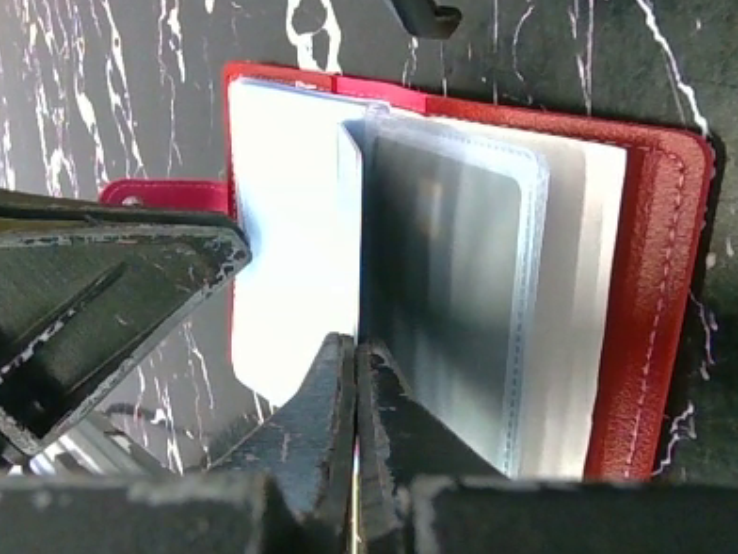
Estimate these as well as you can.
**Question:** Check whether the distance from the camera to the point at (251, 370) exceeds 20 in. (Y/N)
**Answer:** N

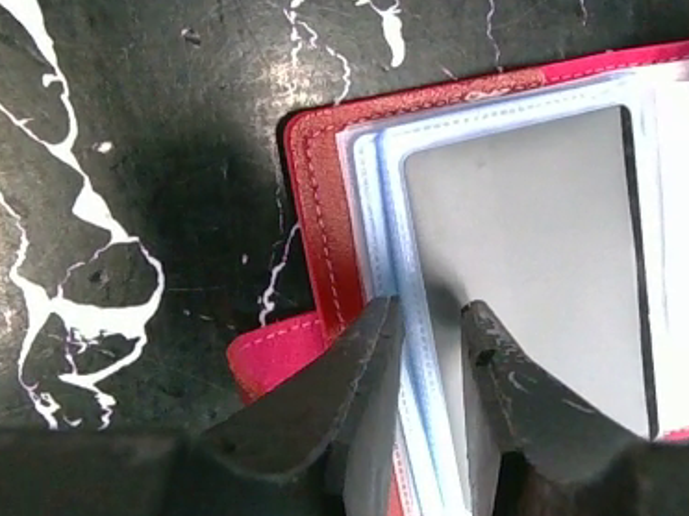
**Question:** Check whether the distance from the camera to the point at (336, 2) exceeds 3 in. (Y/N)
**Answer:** Y

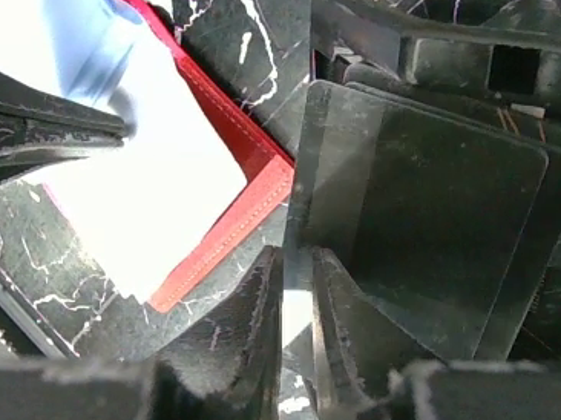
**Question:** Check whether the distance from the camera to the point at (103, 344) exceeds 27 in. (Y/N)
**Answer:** N

